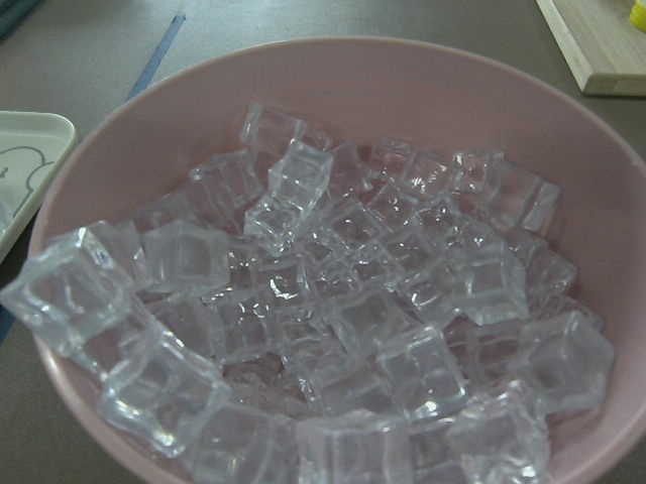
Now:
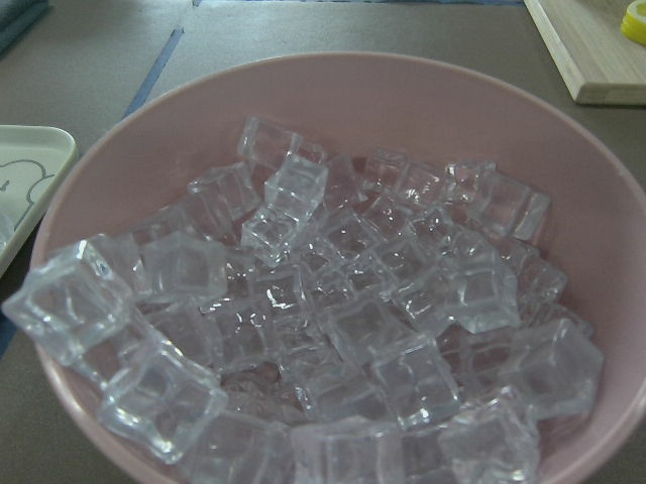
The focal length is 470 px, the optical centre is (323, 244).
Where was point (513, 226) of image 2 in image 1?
[521, 216]
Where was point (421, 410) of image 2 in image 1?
[427, 404]
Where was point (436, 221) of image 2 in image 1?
[443, 211]
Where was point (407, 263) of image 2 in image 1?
[413, 254]
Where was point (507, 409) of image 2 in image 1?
[517, 404]
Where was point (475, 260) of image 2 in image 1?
[483, 251]
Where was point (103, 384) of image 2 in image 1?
[103, 376]
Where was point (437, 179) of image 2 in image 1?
[444, 168]
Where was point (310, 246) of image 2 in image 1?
[314, 235]
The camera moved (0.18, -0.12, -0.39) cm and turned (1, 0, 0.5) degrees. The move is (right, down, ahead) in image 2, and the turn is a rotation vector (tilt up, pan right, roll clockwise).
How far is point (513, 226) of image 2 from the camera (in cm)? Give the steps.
In image 1: (521, 216)
Lens distortion: small
With the camera's turn undone = (521, 216) rotated by (-1, 0, -0.5) degrees = (521, 222)
Disparity in x = 521 - 513 = 8 px, too small to triangulate
Depth by eye ≈ 20.3 cm
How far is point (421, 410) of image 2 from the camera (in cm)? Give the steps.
In image 1: (427, 404)
Lens distortion: small
With the camera's turn undone = (427, 404) rotated by (-1, 0, -0.5) degrees = (429, 412)
Disparity in x = 429 - 421 = 8 px, too small to triangulate
Depth by eye ≈ 15.3 cm
